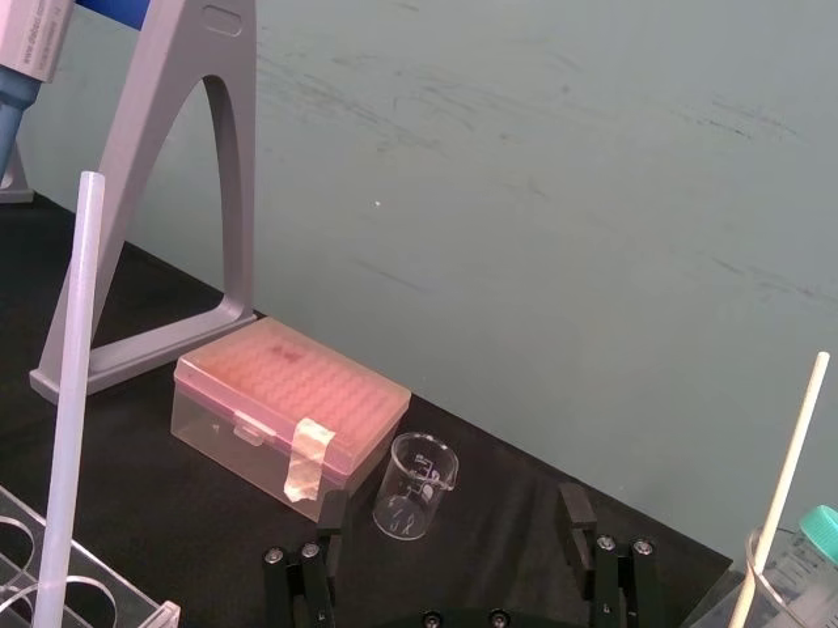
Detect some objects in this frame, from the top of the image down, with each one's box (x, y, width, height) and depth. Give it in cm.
1. grey pipette stand: [30, 0, 225, 403]; 25.8 cm
2. grey pipette stand: [0, 147, 34, 57]; 48.6 cm
3. white plastic tube: [33, 171, 72, 457]; 15.3 cm
4. pink pipette tip box: [172, 318, 238, 203]; 27.6 cm
5. clear glass beaker: [373, 433, 85, 107]; 30.4 cm

